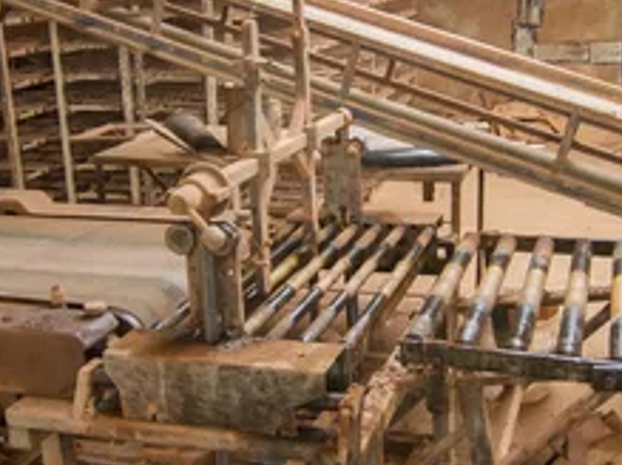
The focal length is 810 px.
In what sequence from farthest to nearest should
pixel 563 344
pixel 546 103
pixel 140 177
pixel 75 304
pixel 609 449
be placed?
1. pixel 140 177
2. pixel 609 449
3. pixel 546 103
4. pixel 75 304
5. pixel 563 344

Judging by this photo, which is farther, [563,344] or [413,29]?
[413,29]

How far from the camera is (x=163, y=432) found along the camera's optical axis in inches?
92.2

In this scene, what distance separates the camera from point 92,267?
3.16 meters

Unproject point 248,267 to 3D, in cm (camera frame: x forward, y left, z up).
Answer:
(277, 20, -11)

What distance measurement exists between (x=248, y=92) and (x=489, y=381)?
1302 mm

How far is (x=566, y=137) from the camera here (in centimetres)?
347

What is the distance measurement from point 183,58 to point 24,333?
1.84 meters

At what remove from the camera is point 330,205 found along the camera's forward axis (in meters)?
3.63

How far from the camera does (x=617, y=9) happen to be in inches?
414

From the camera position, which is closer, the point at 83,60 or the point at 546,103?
the point at 546,103

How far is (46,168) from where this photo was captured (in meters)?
6.63

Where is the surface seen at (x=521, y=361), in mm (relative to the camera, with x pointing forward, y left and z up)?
(2234, -581, -348)

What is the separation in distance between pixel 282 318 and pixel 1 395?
1187mm

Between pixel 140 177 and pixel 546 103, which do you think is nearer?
pixel 546 103

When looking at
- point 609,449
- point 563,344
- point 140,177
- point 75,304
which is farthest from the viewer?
point 140,177

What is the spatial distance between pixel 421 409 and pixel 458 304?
4.72 feet

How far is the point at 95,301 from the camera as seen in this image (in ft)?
9.01

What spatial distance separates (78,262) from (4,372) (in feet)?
2.37

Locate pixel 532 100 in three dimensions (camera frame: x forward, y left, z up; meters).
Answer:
(3.45, -0.97, 0.58)

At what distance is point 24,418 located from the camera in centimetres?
250

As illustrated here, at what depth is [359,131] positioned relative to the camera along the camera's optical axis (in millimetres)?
5611

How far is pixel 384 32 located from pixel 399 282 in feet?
4.65
